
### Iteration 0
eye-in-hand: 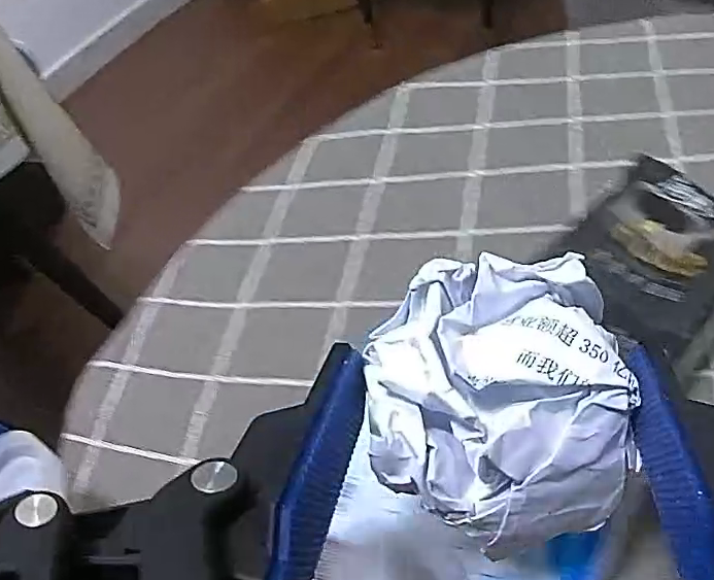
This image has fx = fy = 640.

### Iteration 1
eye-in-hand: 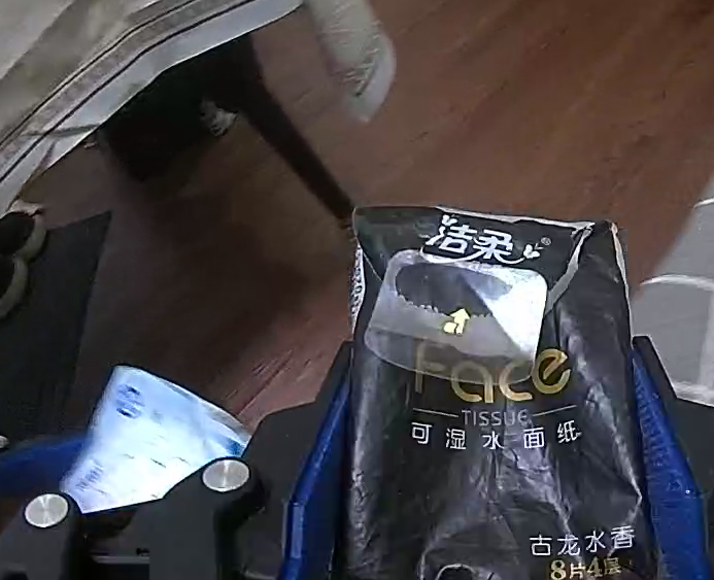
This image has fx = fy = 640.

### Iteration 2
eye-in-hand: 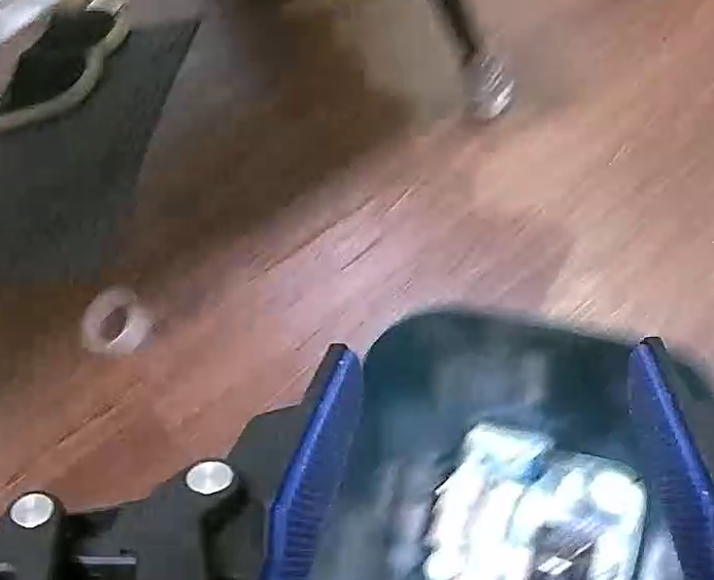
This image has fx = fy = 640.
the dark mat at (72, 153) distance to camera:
40.2 in.
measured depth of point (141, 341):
31.6 in.
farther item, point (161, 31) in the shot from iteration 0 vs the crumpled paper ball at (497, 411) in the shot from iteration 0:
Point (161, 31) in the shot from iteration 0.
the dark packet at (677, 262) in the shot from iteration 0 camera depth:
6.4 in.
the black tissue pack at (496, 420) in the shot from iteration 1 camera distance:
3.9 in.
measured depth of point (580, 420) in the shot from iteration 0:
4.1 in.
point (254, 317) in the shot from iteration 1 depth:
36.5 in.
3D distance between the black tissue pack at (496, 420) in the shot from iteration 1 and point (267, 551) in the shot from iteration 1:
1.7 in.
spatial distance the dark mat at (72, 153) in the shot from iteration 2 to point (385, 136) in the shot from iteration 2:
22.6 in.
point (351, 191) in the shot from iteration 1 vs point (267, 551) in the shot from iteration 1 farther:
Point (351, 191) in the shot from iteration 1.
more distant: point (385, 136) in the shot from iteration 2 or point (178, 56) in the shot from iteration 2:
Point (178, 56) in the shot from iteration 2.
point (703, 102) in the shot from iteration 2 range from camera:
28.7 in.
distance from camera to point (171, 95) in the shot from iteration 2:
40.1 in.
